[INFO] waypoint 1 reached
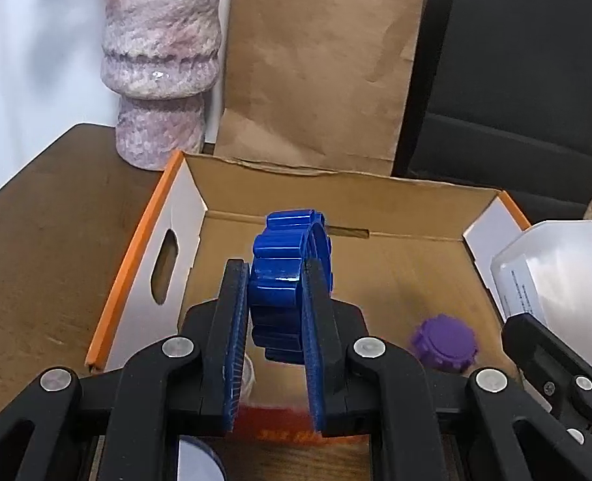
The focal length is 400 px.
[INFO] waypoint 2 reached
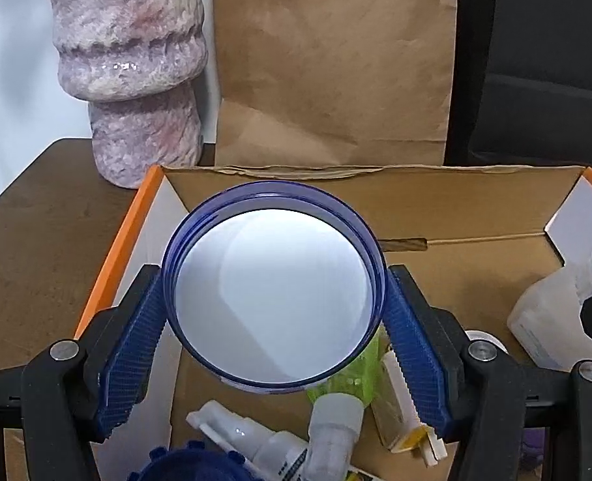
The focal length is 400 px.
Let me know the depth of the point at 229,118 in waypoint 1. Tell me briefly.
Maybe 43.9 centimeters.
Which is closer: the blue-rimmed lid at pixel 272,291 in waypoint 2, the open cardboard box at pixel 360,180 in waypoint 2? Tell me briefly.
The blue-rimmed lid is in front.
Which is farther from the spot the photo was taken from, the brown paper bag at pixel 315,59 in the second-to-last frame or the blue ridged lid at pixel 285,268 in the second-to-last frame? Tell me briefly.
That's the brown paper bag.
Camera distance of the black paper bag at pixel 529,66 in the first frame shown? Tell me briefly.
Approximately 31.7 centimeters.
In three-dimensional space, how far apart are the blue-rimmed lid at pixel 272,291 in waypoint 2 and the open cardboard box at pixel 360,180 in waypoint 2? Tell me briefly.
About 15.4 centimeters, straight-line.
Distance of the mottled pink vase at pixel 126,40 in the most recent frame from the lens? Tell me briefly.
Somewhere near 23.4 centimeters.
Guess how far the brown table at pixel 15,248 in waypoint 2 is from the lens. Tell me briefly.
I'd estimate 27.3 centimeters.
